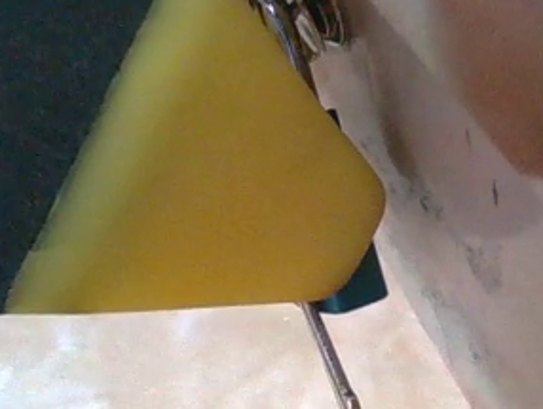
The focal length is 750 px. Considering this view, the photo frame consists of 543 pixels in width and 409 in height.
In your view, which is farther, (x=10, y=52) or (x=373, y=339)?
(x=373, y=339)

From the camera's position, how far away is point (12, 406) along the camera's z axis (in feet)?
0.64

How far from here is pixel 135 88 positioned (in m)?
0.07

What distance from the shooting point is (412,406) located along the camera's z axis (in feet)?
0.51

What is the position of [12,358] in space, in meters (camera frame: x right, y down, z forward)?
(-0.066, 0.040, 0.203)

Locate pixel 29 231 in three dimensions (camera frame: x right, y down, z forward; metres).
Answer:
(-0.020, 0.002, 0.066)

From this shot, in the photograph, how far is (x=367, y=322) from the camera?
169mm

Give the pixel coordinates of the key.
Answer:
(346, 383)

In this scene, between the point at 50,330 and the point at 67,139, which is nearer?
the point at 67,139

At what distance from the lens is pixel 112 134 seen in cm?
6.7

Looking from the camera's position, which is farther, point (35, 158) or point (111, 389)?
point (111, 389)

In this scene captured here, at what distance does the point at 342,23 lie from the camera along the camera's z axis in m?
0.10

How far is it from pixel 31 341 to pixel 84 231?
0.484 ft

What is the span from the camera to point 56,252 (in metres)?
0.07

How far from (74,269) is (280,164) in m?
0.02

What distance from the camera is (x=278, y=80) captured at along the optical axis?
2.95 inches

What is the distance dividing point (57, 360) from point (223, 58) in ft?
0.48
